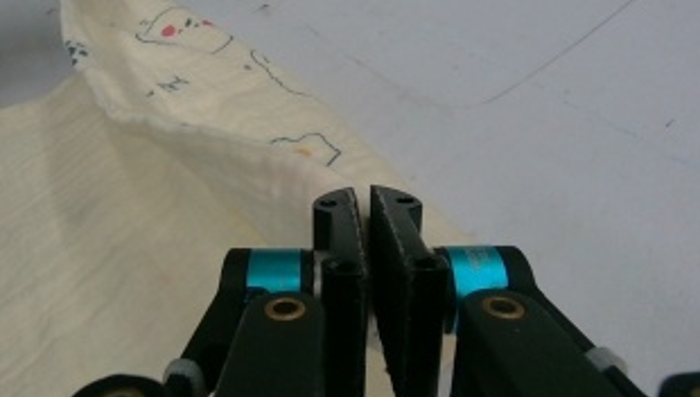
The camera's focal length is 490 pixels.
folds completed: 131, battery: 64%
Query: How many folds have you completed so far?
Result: 131 folds
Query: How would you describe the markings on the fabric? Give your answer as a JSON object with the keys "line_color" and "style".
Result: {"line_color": "dark blue", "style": "simple line drawings"}
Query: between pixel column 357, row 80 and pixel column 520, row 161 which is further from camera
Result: Pixel column 357, row 80.
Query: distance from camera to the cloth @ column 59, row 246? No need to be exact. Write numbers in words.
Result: Two hundred eighteen millimetres.
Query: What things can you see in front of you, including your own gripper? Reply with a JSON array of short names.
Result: ["cloth", "white surface", "gripper"]
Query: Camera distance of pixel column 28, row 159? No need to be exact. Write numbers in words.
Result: Two hundred sixty-seven millimetres.
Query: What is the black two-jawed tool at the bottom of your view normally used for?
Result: Gripping and picking up objects
